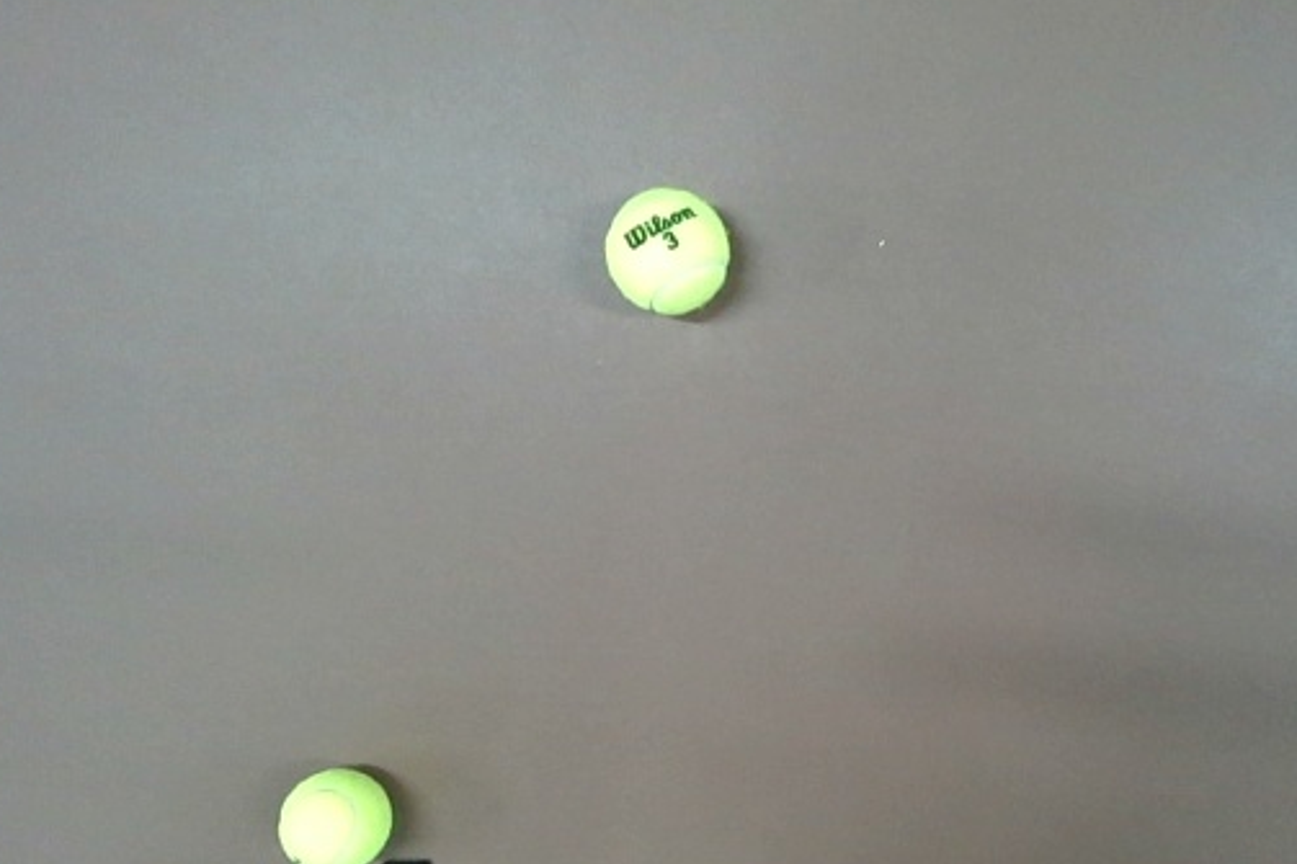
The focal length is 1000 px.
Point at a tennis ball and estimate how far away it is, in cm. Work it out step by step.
Pixel: (669, 241)
Edges: (667, 189), (667, 313)
Size in pixels = 313 − 189 = 124 px
Actual size ≈ 6.6 cm
Depth = focal length × actual size / size in pixels = 1000 × 6.6 / 124 = 53.2 cm
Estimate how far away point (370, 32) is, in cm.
58.0
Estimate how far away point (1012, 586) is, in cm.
63.4
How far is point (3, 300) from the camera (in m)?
0.621
